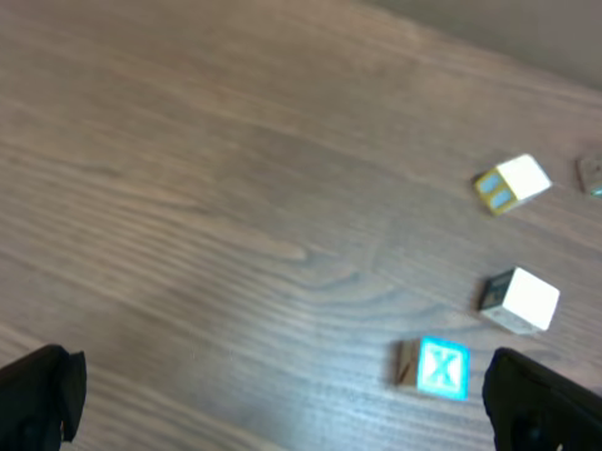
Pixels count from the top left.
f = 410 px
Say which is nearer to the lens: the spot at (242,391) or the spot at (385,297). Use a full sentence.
In this photo, of the spot at (242,391) and the spot at (385,297), the one closer to the camera is the spot at (242,391).
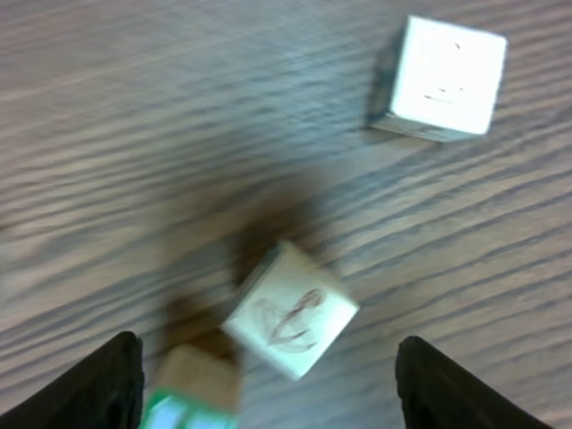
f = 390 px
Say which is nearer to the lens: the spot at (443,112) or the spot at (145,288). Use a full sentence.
In this photo, of the spot at (443,112) and the spot at (145,288), the one closer to the camera is the spot at (443,112).
